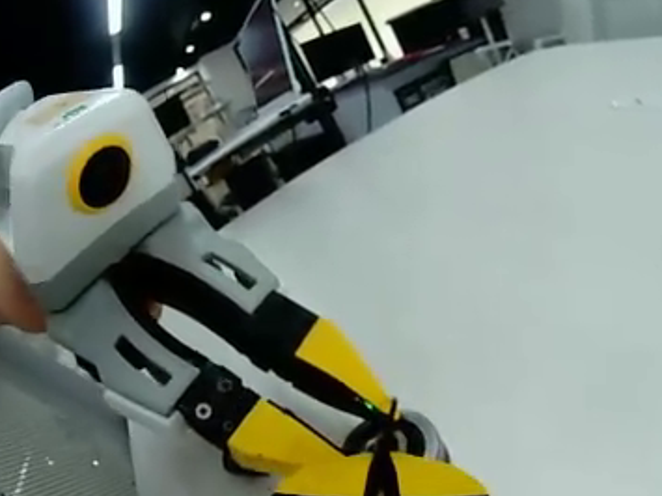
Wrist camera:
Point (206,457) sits 197 millimetres from the camera.
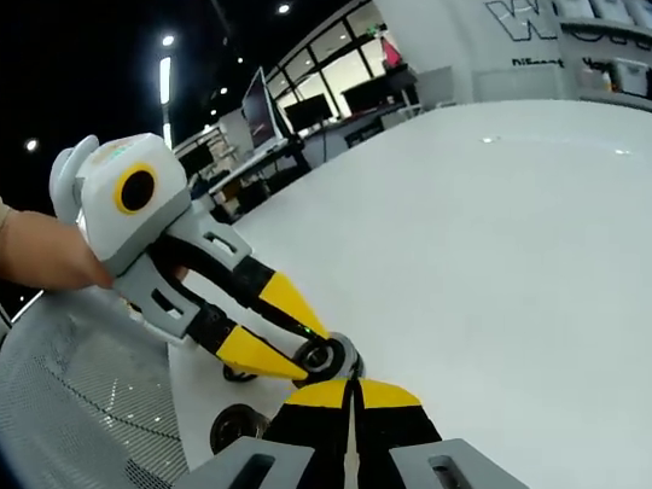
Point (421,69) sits 1848 millimetres from the camera.
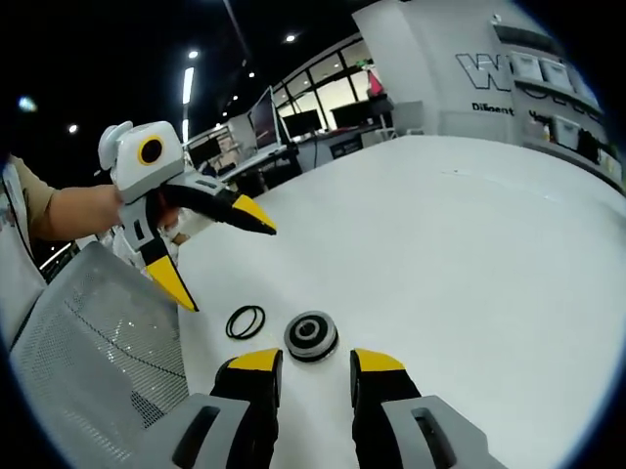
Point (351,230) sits 292 millimetres from the camera.
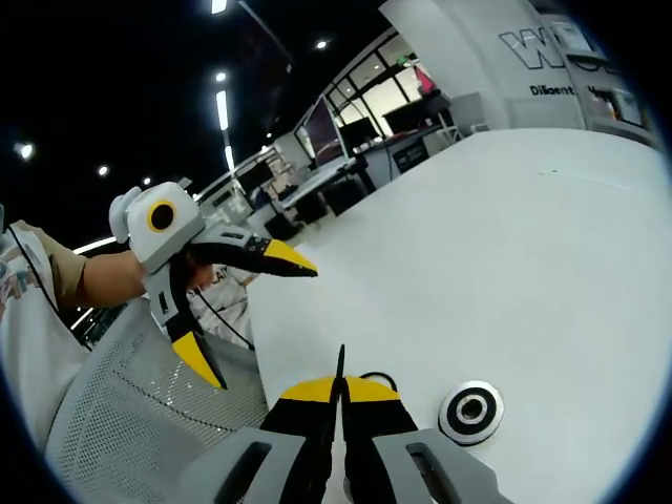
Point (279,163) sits 4277 millimetres from the camera.
